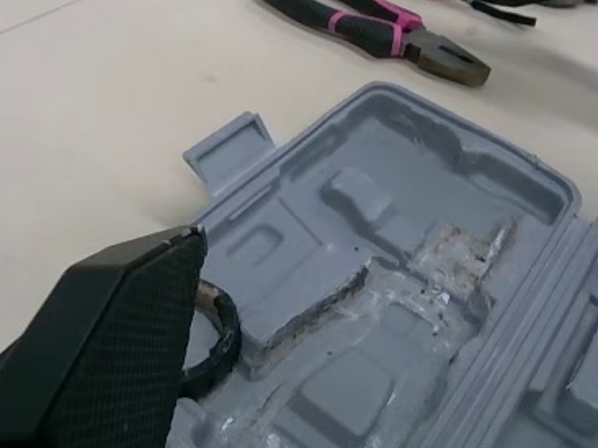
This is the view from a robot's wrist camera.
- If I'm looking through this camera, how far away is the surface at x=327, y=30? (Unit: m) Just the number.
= 0.38
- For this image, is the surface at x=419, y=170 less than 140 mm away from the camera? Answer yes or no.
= No
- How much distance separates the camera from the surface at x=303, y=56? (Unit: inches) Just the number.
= 15
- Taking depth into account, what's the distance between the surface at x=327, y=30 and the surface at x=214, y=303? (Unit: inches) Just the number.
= 8
